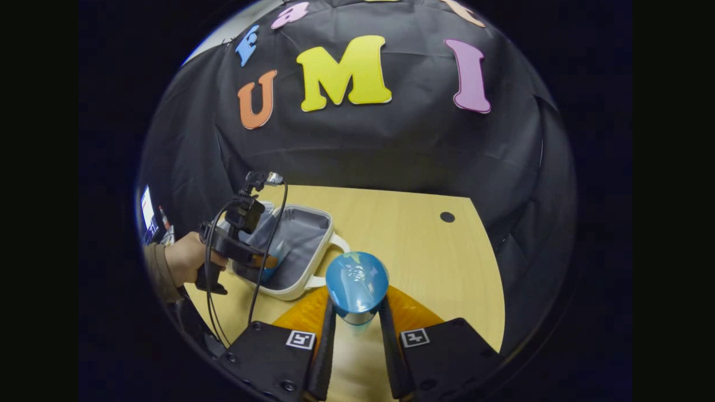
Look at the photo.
Which is farther away in this picture, point <240, 90> or point <343, 270>? -> point <240, 90>
Find the distance between point <228, 275> and the camera. Answer in mm. -> 396 millimetres
Depth of point <501, 174> from the viewer? Answer in mm. -> 602 millimetres
For point <422, 337> and point <418, 103>, which is farther from the camera? -> point <418, 103>
What's the z-distance of point <475, 108> from the camera? Answer in mm. -> 497 millimetres
